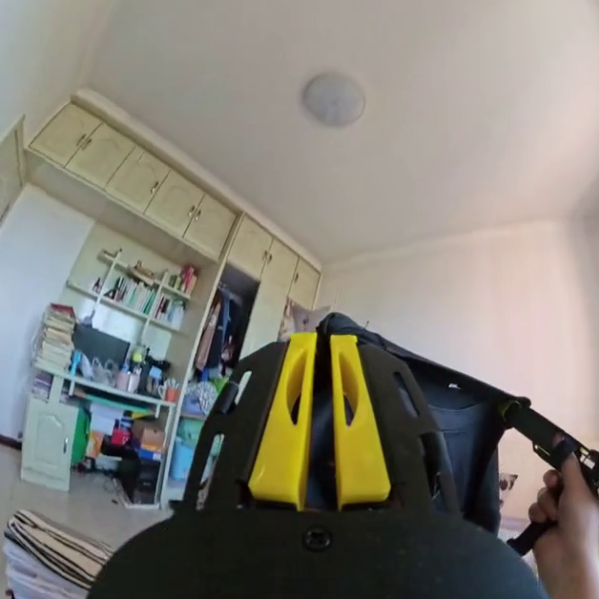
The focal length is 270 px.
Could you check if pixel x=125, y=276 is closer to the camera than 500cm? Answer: yes
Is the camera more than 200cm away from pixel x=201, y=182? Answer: yes
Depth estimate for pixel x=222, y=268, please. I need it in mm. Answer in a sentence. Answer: Pixel x=222, y=268 is at a depth of 2505mm.
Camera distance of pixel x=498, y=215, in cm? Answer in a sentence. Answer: Along the camera's viewing axis, pixel x=498, y=215 is 206.3cm out.
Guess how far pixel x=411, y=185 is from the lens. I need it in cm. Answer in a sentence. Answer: From the viewpoint of this photo, pixel x=411, y=185 is 212.7cm away.
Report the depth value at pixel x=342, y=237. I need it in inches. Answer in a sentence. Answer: In this image, the depth of pixel x=342, y=237 is roughly 121.6in.
